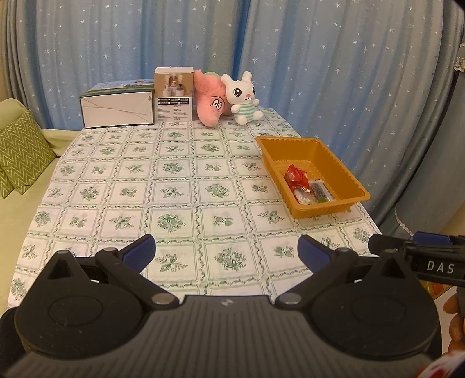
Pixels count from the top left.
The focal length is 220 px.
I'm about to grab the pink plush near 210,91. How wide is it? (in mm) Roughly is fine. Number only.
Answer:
108
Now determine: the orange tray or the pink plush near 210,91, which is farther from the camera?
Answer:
pink plush
